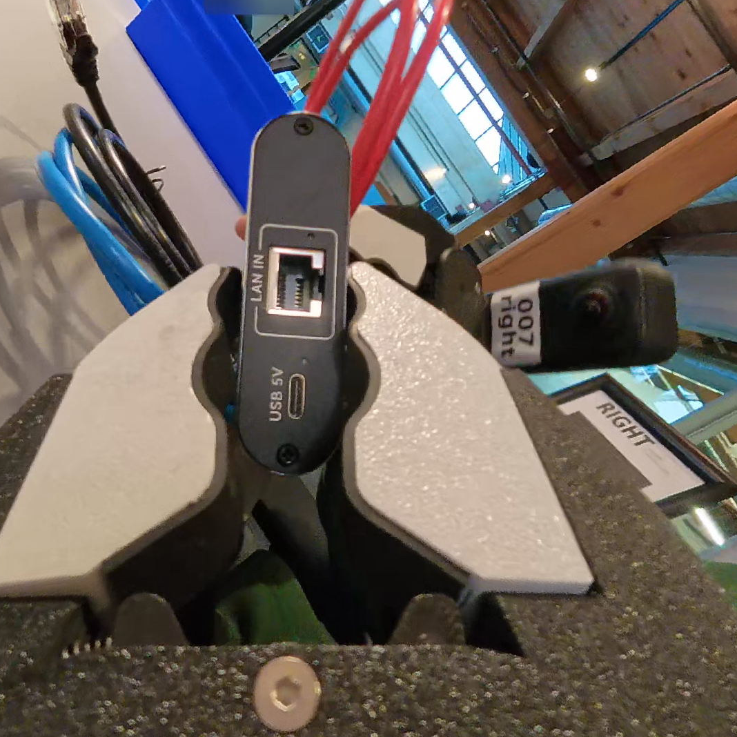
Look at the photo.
- Is the point at x=351, y=477 more distant from the camera than 12 centimetres? (Y/N)
- N.
- The point at x=270, y=576 is how far from the camera (centimeters)?
- Roughly 24.1 centimetres.
- The point at x=345, y=450 and the point at x=677, y=264: how much farther off is the second one (centimeters)?
- Roughly 491.5 centimetres.
- Which is closer: the point at x=473, y=437, the switch at x=297, y=299?
- The point at x=473, y=437.
